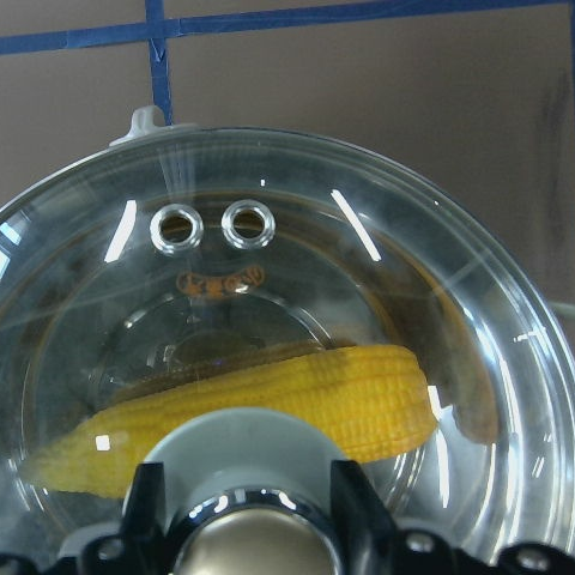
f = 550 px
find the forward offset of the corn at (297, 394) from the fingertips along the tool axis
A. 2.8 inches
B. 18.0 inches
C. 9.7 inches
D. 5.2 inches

A

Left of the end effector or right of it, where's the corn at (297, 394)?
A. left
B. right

B

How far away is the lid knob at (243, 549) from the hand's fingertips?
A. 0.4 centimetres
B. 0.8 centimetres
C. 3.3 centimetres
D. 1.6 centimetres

C

